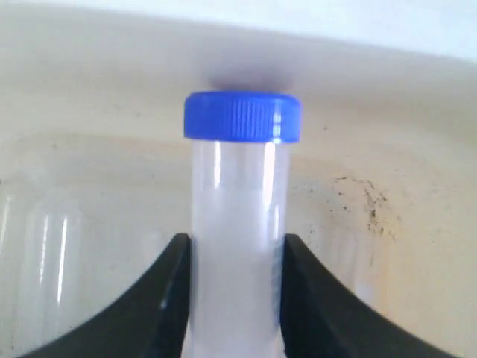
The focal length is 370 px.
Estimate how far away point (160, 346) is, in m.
0.062
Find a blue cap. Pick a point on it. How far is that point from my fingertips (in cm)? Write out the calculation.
Where the fingertips would meet: pixel (235, 258), depth ≈ 12.0 cm
Blue cap: pixel (242, 116), depth ≈ 8.9 cm
Ahead = object depth − fingertip depth = 8.9 − 12.0 = -3.1 cm
Right of the fingertips ≈ 0.2 cm
Down from the fingertips ≈ -4.3 cm
Straight-line distance = √(ahead² + right² + down²) = √((-3.1)² + 0.2² + (-4.3)²) = 5.3 cm
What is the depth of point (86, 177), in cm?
22.5
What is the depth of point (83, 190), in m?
0.225
